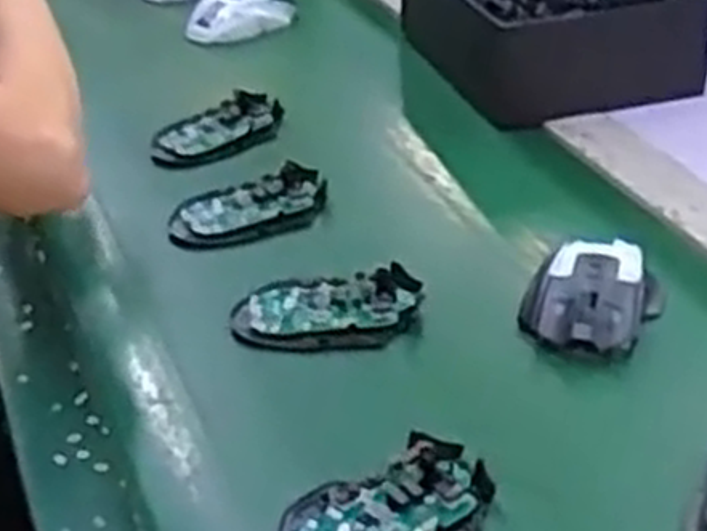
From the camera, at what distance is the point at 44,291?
0.836 meters

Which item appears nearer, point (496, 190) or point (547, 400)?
point (547, 400)

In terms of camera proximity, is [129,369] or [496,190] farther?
[496,190]

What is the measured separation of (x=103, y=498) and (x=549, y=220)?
37.9cm

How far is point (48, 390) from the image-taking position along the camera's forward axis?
0.738m

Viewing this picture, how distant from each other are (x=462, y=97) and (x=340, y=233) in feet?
0.726

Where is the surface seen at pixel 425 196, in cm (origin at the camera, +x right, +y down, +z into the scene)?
(5.0, -4.9, 91.1)

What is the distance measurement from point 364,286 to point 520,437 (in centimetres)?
15.4

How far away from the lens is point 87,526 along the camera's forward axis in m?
0.644

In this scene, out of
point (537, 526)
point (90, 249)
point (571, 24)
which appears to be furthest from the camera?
point (571, 24)

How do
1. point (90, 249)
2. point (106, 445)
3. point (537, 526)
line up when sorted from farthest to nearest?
1. point (90, 249)
2. point (106, 445)
3. point (537, 526)

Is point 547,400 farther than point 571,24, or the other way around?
point 571,24

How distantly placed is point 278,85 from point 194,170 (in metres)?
0.147

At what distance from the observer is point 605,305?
0.754 metres

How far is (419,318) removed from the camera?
78.6cm

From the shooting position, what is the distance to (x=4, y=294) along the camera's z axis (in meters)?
0.821

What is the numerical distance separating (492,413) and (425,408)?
3.7 centimetres

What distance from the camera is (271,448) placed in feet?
2.289

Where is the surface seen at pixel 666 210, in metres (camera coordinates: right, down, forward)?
(0.212, -0.038, 0.891)

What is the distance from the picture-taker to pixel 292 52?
116.8cm

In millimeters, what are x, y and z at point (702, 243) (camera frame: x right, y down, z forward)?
(226, -15, 852)

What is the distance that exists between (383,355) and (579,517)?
16.6 cm

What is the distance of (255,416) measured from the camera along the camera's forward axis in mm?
728
